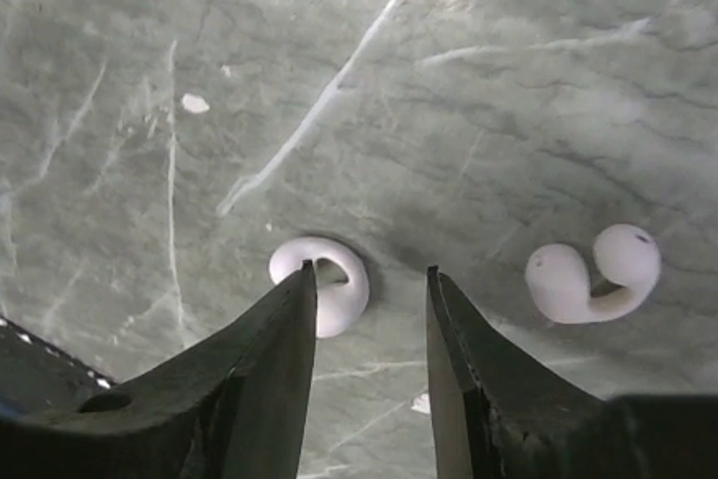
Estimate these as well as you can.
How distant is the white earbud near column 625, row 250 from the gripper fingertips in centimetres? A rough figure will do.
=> 6
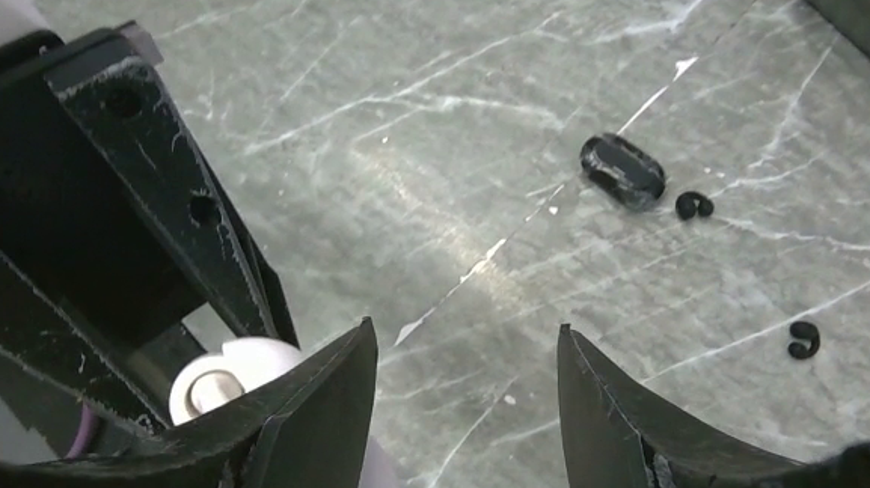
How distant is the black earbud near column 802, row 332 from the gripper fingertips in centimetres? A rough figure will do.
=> 34
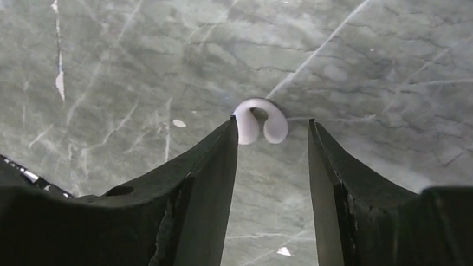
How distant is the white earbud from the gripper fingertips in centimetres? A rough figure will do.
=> 2
